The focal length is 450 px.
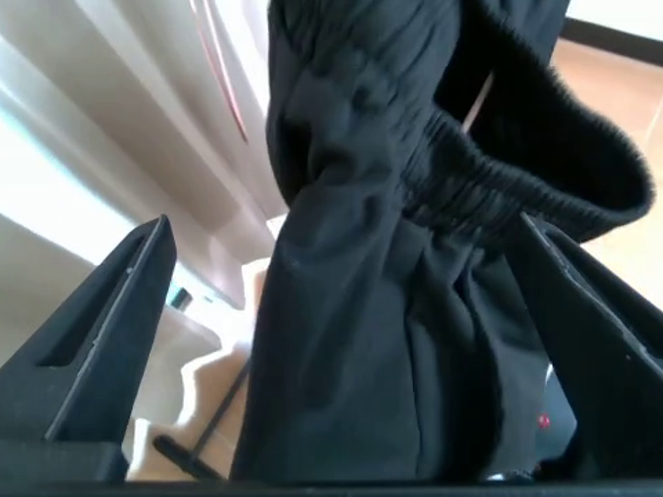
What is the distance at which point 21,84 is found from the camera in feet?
1.79

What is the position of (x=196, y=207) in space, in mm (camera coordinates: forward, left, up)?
(1017, 310, 94)

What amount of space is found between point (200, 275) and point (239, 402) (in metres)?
0.43

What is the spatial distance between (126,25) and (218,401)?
3.219 ft

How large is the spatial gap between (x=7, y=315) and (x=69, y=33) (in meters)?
0.46

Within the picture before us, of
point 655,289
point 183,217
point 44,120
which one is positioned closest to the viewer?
point 44,120

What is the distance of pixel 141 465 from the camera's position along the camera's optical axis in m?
1.21

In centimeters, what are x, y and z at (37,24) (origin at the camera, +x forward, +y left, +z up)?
(54.3, 36.9, 28.2)

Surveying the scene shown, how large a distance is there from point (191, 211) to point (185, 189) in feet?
0.28

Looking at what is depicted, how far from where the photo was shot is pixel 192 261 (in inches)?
39.08

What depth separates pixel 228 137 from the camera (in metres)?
0.99

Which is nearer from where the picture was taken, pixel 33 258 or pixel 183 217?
pixel 33 258

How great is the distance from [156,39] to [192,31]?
2.51 inches

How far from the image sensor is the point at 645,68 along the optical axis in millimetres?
1448

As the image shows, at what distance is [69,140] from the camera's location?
0.62 m

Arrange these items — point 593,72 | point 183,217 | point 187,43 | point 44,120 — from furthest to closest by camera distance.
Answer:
point 593,72, point 183,217, point 187,43, point 44,120

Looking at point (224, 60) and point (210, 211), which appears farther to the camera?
point (210, 211)

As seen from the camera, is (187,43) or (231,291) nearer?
(187,43)

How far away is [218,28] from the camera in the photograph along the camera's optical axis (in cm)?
75.3

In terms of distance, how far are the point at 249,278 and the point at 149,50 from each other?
791mm

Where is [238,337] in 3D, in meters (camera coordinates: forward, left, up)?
(1.319, 0.278, -0.263)

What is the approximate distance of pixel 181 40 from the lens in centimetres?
74.1

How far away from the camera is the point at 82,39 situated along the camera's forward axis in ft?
1.88
